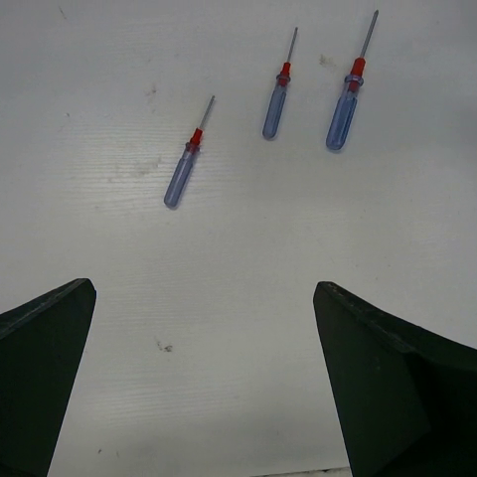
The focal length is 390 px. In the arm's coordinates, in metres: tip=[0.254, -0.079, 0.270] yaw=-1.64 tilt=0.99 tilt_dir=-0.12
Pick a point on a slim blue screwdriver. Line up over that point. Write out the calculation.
Slim blue screwdriver: pixel (344, 113)
Going straight down, the gripper lands at: (195, 286)
Offset right in the image ≈ 0.156 m
Offset up in the image ≈ 0.183 m
Image right, in the arm's axes = (cos(yaw), sin(yaw)) = (cos(-1.64), sin(-1.64)) = (-0.069, -0.998)
Image up, in the arm's axes = (-sin(yaw), cos(yaw)) = (0.998, -0.069)
Move = offset right × image right + offset up × image up = 0.156 × (-0.069, -0.998) + 0.183 × (0.998, -0.069) = (0.172, -0.168) m
Goal = tip + move = (0.254, -0.079) + (0.172, -0.168) = (0.426, -0.247) m
Distance to move = √(0.172² + (-0.168)²) = 0.240 m
Already lined up (within 0.02 m)? 0.240 ≥ 0.02, so no
